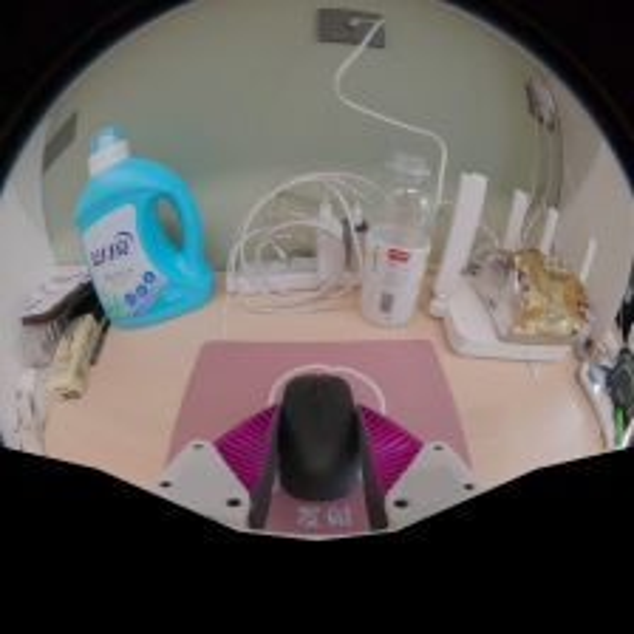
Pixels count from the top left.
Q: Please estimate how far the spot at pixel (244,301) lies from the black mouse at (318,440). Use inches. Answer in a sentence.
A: The Euclidean distance from the spot at pixel (244,301) to the black mouse at (318,440) measures 8.7 inches.
